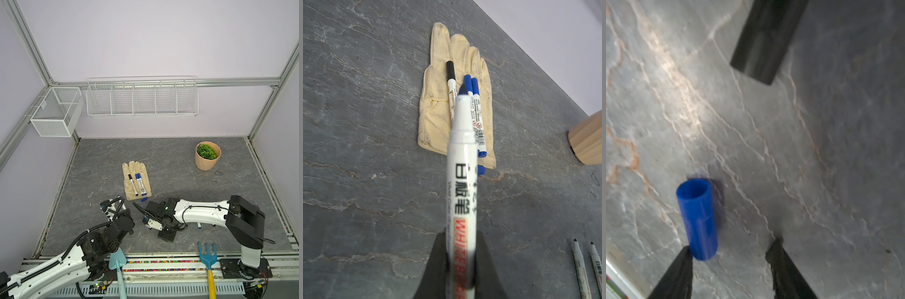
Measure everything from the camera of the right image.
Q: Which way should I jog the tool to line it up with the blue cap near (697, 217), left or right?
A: From what I can see, left.
